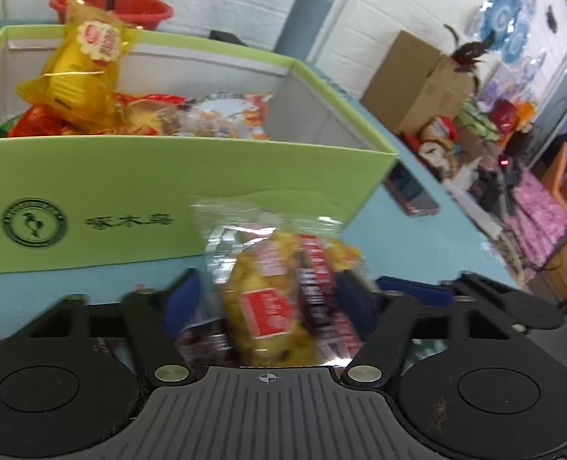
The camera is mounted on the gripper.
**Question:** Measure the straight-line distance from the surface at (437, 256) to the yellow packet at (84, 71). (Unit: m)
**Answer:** Approx. 0.361 meters.

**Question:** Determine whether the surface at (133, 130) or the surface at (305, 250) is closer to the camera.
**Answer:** The surface at (305, 250).

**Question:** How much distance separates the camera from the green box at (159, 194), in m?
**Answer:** Approx. 0.149 meters.

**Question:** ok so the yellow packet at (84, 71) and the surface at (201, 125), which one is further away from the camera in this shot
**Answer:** The surface at (201, 125).

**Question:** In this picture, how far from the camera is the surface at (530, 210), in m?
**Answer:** Approx. 1.081 meters.

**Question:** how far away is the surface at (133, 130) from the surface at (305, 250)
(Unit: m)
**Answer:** Approx. 0.121 meters.

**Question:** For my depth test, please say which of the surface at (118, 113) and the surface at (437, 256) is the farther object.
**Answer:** The surface at (437, 256).

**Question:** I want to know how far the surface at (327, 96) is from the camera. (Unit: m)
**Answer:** Approx. 0.268 meters.

